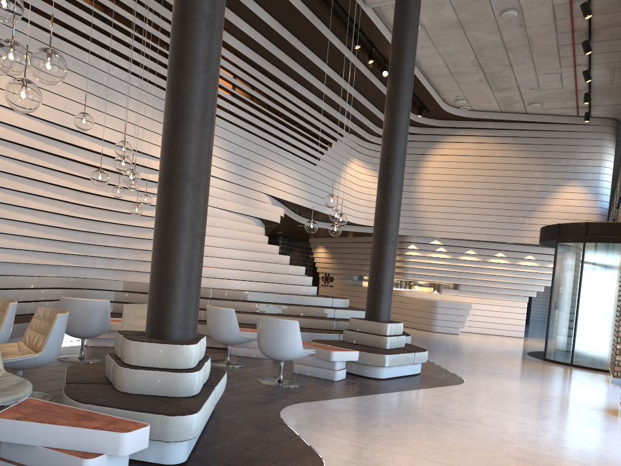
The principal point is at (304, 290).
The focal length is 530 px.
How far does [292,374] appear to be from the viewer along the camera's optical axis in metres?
6.81

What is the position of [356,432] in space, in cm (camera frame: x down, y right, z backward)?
(118, 44, -444)

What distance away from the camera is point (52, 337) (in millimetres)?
4436

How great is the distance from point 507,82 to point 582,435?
9.82 meters

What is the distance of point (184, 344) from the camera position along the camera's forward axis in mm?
3695

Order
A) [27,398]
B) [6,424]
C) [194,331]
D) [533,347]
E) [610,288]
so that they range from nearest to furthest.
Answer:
1. [6,424]
2. [27,398]
3. [194,331]
4. [610,288]
5. [533,347]

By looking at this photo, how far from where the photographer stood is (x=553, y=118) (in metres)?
14.2

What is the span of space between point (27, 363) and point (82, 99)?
417cm

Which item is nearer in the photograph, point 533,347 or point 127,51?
point 127,51

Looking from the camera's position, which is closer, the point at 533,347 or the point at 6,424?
the point at 6,424

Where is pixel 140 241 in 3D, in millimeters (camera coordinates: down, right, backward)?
(-804, -2652, -8653)

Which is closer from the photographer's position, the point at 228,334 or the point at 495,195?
the point at 228,334

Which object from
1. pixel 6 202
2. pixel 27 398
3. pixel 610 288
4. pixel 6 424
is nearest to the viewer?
pixel 6 424

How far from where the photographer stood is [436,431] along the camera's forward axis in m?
4.71

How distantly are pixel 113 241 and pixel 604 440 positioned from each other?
7.09 meters

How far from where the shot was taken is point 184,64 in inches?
148

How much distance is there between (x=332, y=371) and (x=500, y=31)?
7.51 m

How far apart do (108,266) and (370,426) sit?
221 inches

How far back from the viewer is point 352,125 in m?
14.1

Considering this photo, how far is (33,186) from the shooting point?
6.83 meters

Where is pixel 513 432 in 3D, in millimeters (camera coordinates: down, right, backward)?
(1304, 1934, -4933)

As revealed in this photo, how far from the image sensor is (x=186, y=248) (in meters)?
3.83

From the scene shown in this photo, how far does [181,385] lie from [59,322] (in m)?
1.53
